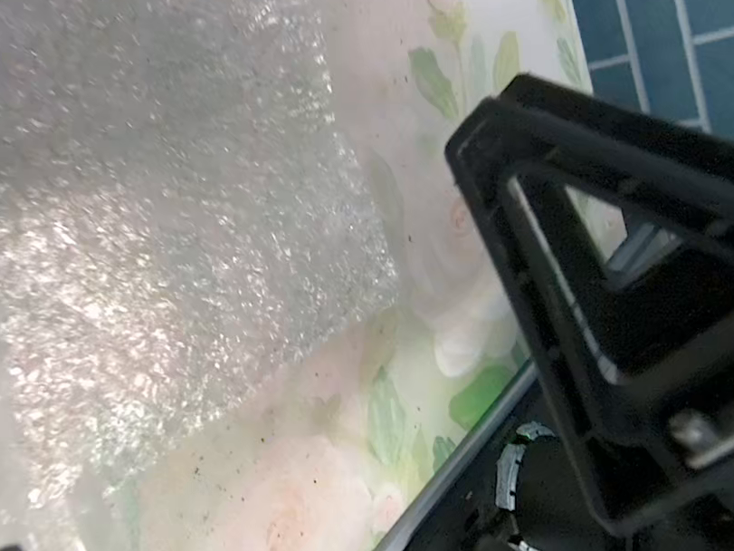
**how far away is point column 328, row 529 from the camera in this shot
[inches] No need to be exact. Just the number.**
12

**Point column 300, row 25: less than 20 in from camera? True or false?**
True.

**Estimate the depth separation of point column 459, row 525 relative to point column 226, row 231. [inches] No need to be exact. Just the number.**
5

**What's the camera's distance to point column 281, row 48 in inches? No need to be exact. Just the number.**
10

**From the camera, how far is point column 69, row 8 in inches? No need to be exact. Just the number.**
8

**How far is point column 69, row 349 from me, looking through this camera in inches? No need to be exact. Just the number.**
8

